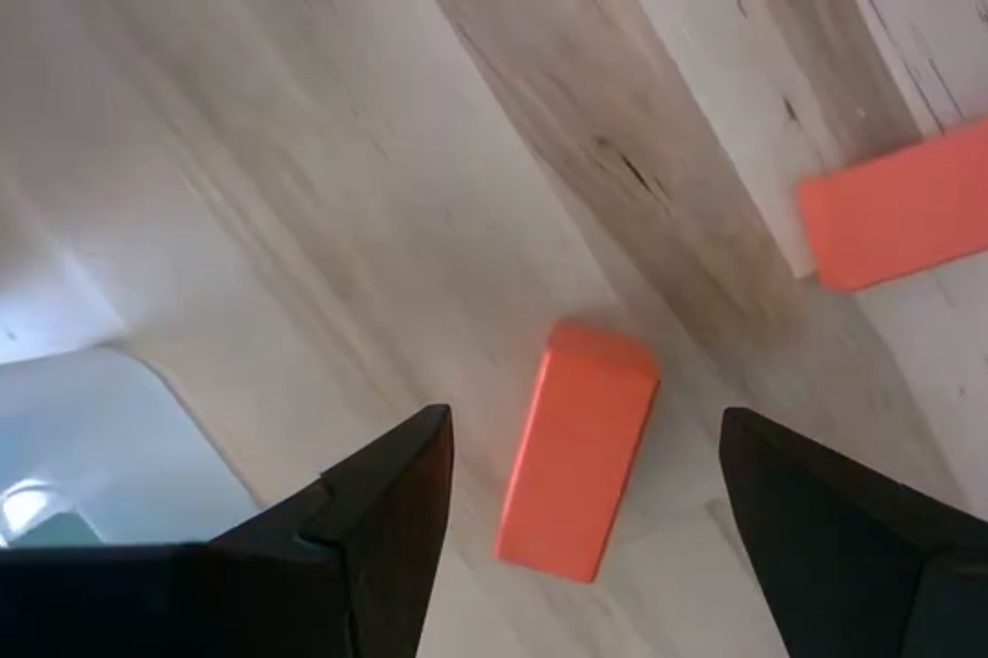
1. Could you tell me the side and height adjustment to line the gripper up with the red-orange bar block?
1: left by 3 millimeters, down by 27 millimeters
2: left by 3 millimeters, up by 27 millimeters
1
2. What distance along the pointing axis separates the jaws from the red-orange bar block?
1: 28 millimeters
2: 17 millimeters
1
